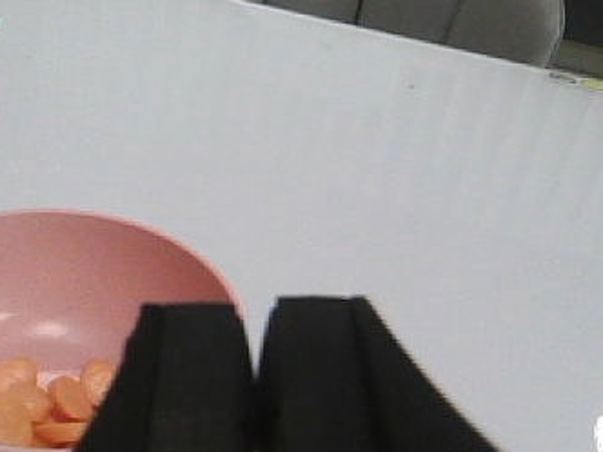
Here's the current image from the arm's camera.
farther item, the surface at (13, 98) vs the surface at (364, 9): The surface at (364, 9).
farther item, the surface at (543, 176) vs the surface at (17, 178): The surface at (543, 176).
farther item, the surface at (347, 100) vs the surface at (246, 236): The surface at (347, 100).
true distance the surface at (13, 98) to the surface at (17, 178): 10.7 centimetres.
